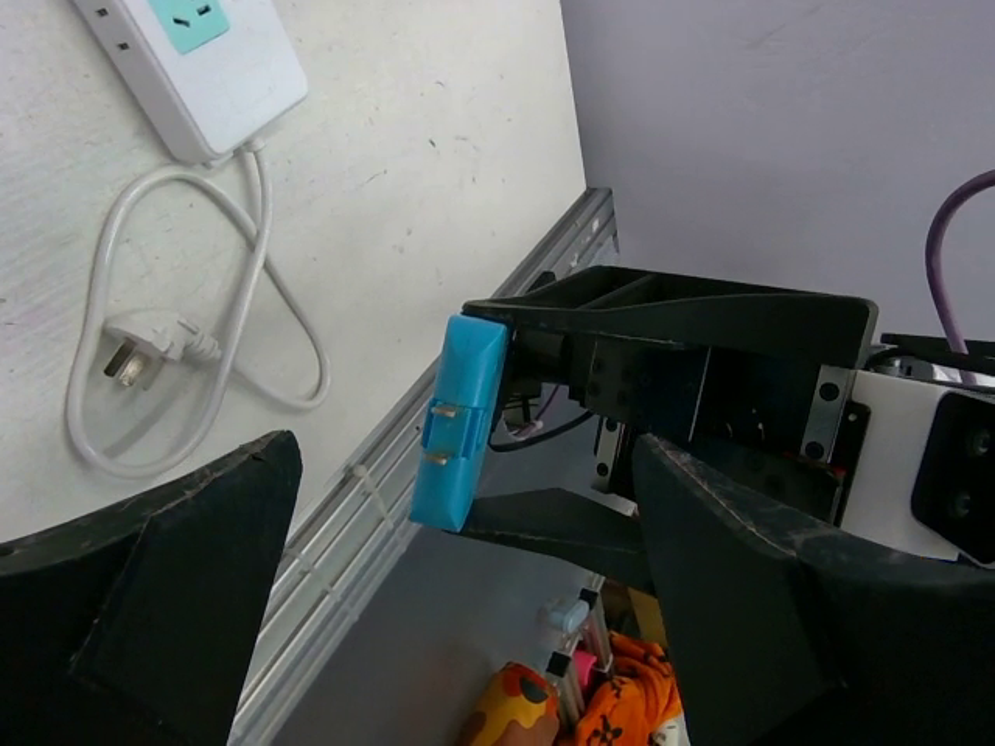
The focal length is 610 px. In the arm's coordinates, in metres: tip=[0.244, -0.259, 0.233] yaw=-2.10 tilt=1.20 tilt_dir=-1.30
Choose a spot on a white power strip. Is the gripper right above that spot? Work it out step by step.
White power strip: pixel (212, 70)
Where the gripper would land: (34, 379)
Offset right in the picture: about 0.068 m
Offset up in the picture: about 0.135 m
Picture right, in the arm's axes = (cos(yaw), sin(yaw)) = (cos(-2.10), sin(-2.10)) = (-0.505, -0.863)
Picture up, in the arm's axes = (-sin(yaw), cos(yaw)) = (0.863, -0.505)
Move = offset right * picture right + offset up * picture up = 0.068 * (-0.505, -0.863) + 0.135 * (0.863, -0.505) = (0.082, -0.127) m
Goal = tip + move = (0.244, -0.259) + (0.082, -0.127) = (0.326, -0.386) m
Length of the move = sqrt(0.082^2 + (-0.127)^2) = 0.151 m
Lined up (within 0.02 m)? 0.151 >= 0.02, so no
